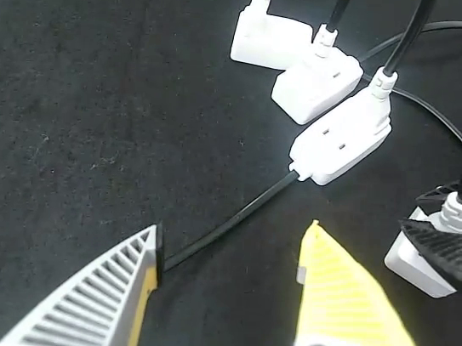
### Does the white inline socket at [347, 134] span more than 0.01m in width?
yes

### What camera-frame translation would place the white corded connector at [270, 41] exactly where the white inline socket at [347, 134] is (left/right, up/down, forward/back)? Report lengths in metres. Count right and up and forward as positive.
(+0.033, -0.060, -0.034)

